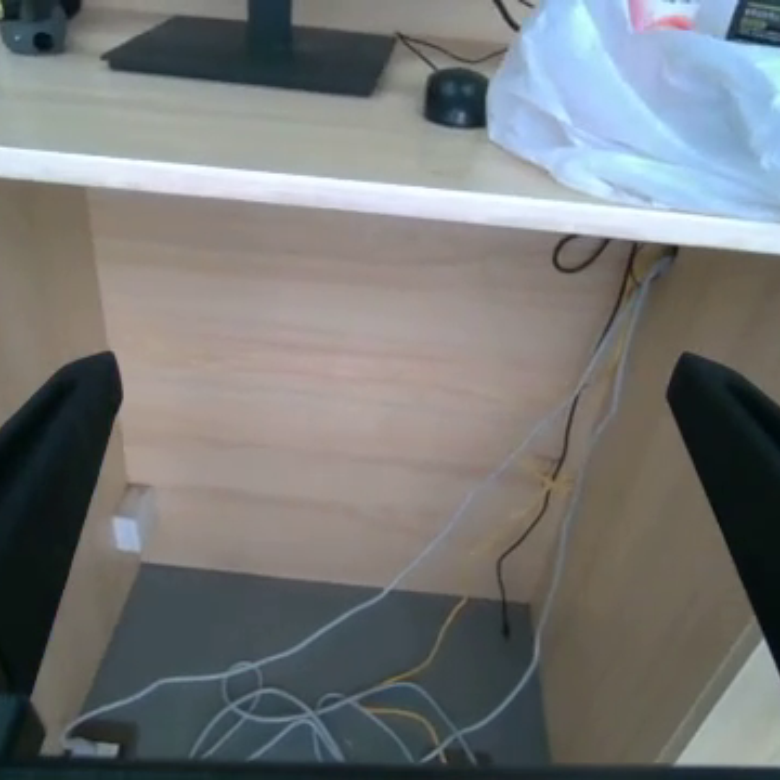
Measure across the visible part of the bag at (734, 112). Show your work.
Real span ≈ 8.5 cm
Edge pixels: (717, 212), (747, 43)
Apparent span = √((747 - 717)² + (212 - 43)²) = 172 px
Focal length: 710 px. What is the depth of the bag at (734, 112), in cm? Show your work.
Depth = focal length · real span / apparent span = 710 · 8.5 / 172 = 35.1 cm
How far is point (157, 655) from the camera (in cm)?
117.7
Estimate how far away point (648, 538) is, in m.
0.845
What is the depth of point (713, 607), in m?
0.696
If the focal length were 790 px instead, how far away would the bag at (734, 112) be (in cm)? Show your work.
Depth = focal length · real span / apparent span = 790 · 8.5 / 172 = 39.0 cm
